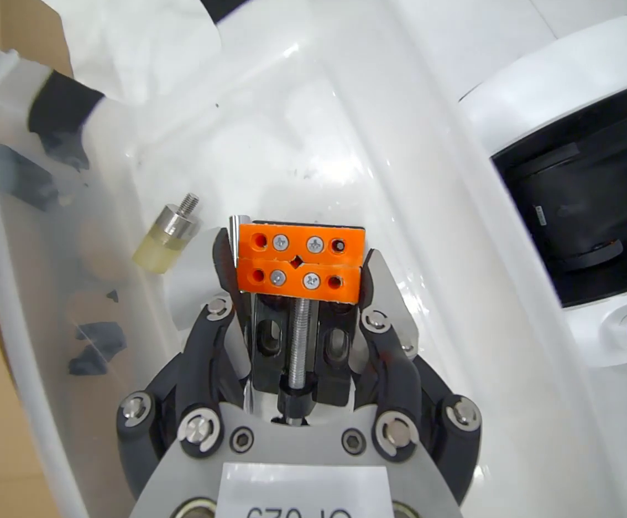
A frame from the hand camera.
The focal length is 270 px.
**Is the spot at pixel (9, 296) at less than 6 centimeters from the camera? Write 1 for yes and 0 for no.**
0

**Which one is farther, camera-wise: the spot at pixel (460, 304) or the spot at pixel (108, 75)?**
The spot at pixel (108, 75)

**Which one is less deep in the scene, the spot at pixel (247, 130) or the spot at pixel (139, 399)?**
The spot at pixel (139, 399)

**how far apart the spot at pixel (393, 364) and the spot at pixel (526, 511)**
Approx. 17.1 centimeters

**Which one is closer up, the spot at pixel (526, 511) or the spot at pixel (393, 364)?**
The spot at pixel (393, 364)

